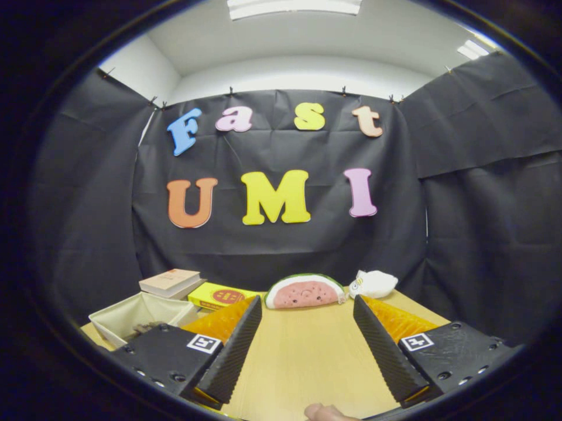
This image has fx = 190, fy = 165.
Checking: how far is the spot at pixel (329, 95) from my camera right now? approx. 1078 millimetres
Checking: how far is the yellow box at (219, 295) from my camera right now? approx. 632 millimetres
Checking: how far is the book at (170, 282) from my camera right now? approx. 615 millimetres
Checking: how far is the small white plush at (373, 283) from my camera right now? approx. 599 millimetres
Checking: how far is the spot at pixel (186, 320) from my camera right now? approx. 315 millimetres
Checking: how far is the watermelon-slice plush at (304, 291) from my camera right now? approx. 617 millimetres
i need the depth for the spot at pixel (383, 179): approx. 965 millimetres
